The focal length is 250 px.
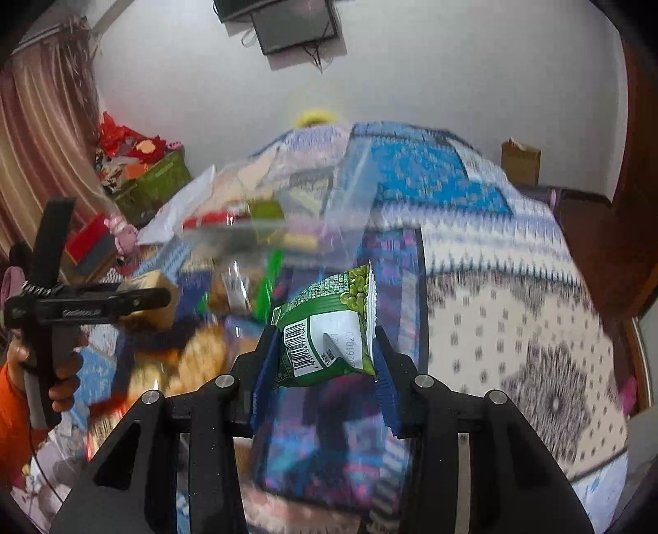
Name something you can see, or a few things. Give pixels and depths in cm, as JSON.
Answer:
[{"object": "green pea packet", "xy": [329, 328], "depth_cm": 10.4}, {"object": "quilted bed", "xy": [514, 295], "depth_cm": 18.0}]

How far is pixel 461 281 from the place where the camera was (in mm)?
210

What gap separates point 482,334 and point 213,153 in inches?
70.12

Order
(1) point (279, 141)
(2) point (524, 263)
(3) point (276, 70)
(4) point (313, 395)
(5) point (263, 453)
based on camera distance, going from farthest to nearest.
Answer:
1. (3) point (276, 70)
2. (1) point (279, 141)
3. (2) point (524, 263)
4. (4) point (313, 395)
5. (5) point (263, 453)

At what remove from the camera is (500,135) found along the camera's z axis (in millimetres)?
985

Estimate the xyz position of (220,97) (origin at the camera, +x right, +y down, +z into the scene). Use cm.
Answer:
(-60.7, -105.1, 116.4)

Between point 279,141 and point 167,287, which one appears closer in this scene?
point 167,287

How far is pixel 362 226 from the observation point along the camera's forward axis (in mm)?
282

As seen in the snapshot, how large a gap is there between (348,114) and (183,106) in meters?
1.075

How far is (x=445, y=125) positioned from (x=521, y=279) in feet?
4.128

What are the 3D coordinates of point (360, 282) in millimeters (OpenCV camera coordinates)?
(18, 5, 116)

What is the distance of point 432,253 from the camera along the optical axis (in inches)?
9.60

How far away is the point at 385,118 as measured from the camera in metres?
1.135

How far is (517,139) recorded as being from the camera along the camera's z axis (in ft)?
3.144

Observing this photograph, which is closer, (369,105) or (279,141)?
(279,141)

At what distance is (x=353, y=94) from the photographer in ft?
3.505

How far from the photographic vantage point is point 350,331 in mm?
101

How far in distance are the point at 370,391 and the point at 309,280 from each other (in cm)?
13.5
